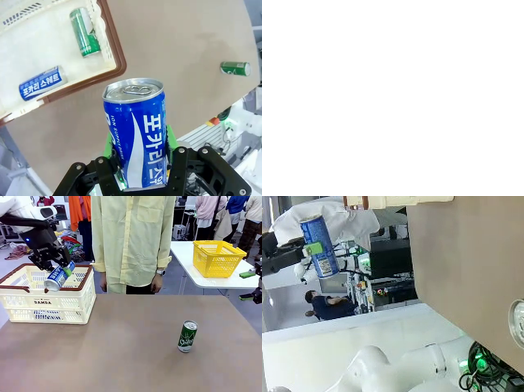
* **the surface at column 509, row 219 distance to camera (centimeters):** 54
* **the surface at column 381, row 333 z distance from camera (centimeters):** 206
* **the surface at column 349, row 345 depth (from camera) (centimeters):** 202
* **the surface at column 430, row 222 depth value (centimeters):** 92
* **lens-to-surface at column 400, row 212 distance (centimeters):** 207
